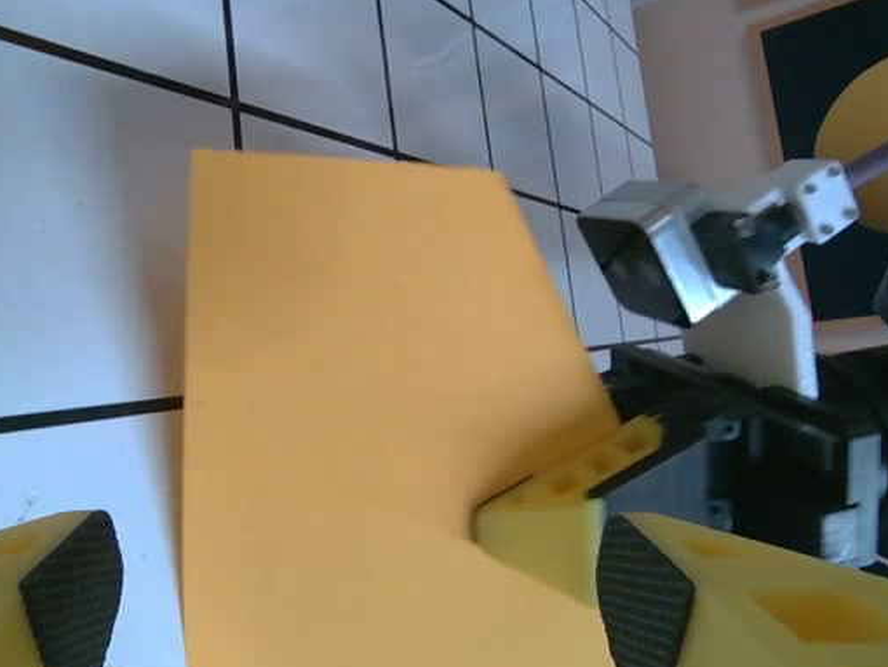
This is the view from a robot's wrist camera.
What is the forward (approach-axis) distance from the jaw tips to the orange paper sheet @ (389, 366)?

About 100 millimetres along the axis.

How far should you strafe to line up with the orange paper sheet?

It's 10 millimetres right.

